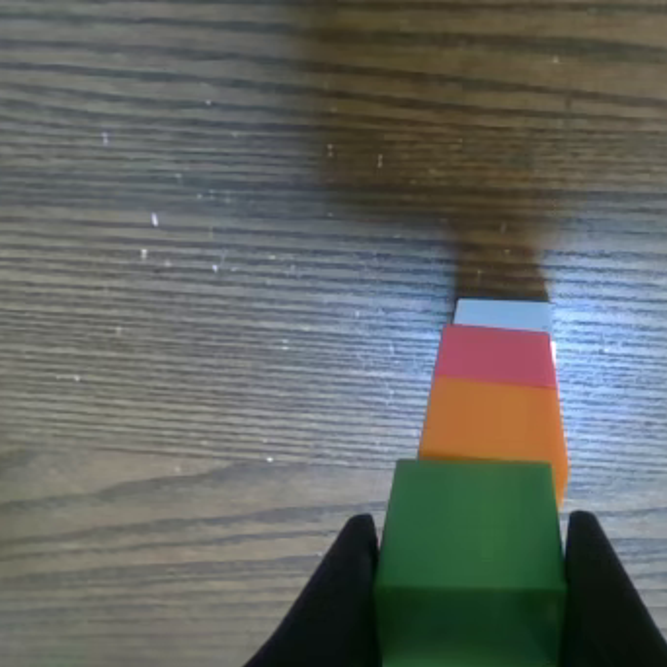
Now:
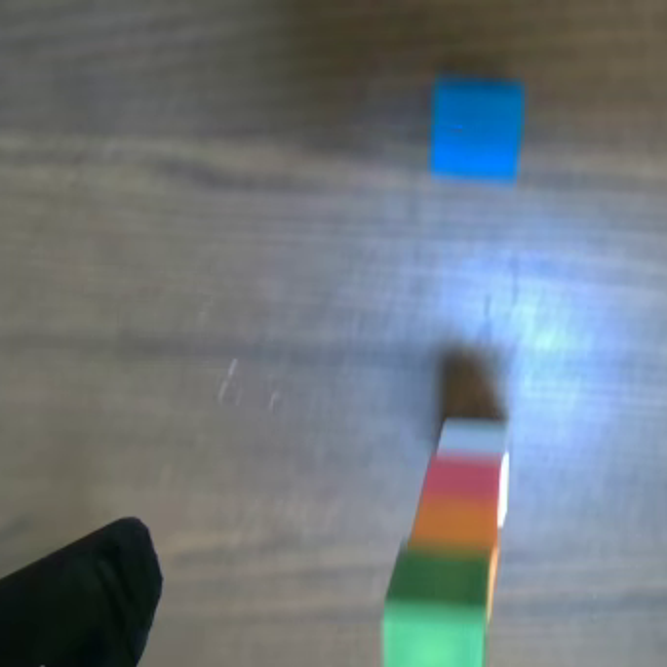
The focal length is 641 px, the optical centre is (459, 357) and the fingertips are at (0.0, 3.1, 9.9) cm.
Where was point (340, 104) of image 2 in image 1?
out of view
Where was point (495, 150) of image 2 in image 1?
out of view
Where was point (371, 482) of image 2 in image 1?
[357, 389]
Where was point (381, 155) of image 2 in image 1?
out of view
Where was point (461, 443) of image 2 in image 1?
[487, 318]
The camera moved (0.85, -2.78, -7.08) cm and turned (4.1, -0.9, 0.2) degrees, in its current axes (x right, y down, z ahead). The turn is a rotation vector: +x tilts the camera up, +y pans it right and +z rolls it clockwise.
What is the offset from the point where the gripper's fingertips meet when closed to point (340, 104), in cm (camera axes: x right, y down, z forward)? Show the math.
Same point in image 1: out of view, so can't triangulate
Depth by eye: about 21.4 cm
Right of the camera = (x - centre x) * depth / focal length = (340 - 459) * 21.4 / 641 = -4.0 cm
Down from the camera = (y - centre y) * depth / focal length = (104 - 357) * 21.4 / 641 = -8.4 cm
Offset = (right, down, depth) - fingertips = (-4.0, -8.4, 21.4) - (0.0, 3.1, 9.9) = (-4.0, -11.5, 11.5) cm
Is that point where the fingertips would close? no
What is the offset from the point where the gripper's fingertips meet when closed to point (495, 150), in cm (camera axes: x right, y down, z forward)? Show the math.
Same point in image 1: out of view, so can't triangulate
Depth by eye: about 19.1 cm
Right of the camera = (x - centre x) * depth / focal length = (495 - 459) * 19.1 / 641 = 1.1 cm
Down from the camera = (y - centre y) * depth / focal length = (150 - 357) * 19.1 / 641 = -6.2 cm
Offset = (right, down, depth) - fingertips = (1.1, -6.2, 19.1) - (0.0, 3.1, 9.9) = (1.1, -9.3, 9.2) cm
Is that point where the fingertips would close? no
